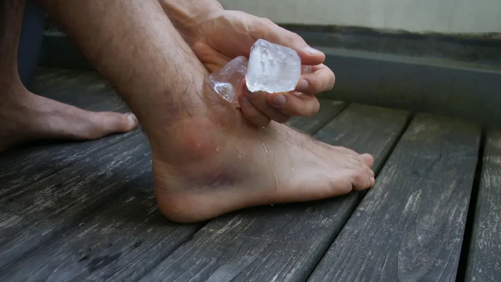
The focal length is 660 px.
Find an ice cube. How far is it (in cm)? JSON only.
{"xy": [272, 67], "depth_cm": 68.4}
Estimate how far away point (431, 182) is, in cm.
81.2
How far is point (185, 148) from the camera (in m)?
0.690
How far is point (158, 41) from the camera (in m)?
0.671
